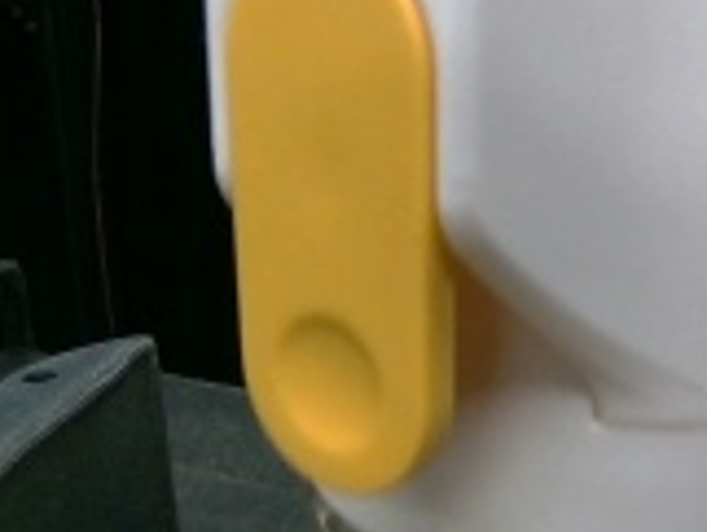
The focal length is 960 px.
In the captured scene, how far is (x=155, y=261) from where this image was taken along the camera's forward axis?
1.478m

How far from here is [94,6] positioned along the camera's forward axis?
4.436 feet

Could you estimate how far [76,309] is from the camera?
1483 millimetres

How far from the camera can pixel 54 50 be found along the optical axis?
1.320m

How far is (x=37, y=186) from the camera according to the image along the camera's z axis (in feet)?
4.572

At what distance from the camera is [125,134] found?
4.696ft

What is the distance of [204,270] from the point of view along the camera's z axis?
1.448 metres

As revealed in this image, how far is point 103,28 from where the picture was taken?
4.534 feet

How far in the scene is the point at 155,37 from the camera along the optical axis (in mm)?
1361
